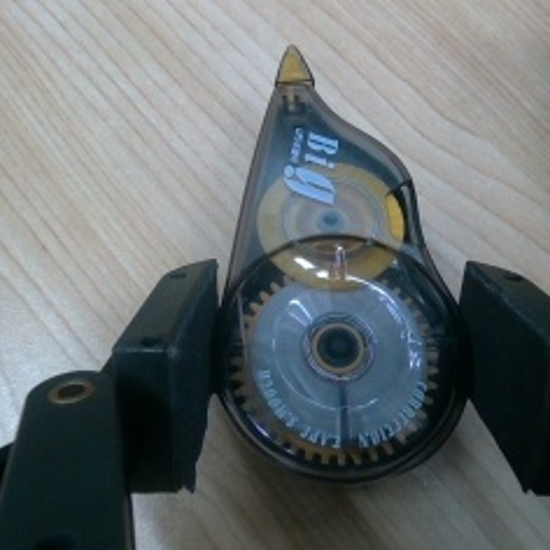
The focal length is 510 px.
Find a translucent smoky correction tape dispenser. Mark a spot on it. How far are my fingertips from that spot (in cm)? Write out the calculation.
Where the fingertips would meet: pixel (328, 308), depth ≈ 11.2 cm
Translucent smoky correction tape dispenser: pixel (341, 353), depth ≈ 8.5 cm
Forward = object depth - fingertip depth = 8.5 - 11.2 = -2.7 cm
Right of the fingertips ≈ 0.0 cm
Down from the fingertips ≈ 0.6 cm
Straight-line distance = √(forward² + right² + down²) = √((-2.7)² + 0.0² + 0.6²) = 2.8 cm
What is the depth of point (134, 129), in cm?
14.3
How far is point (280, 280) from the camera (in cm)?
8.8
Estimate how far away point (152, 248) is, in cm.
12.9
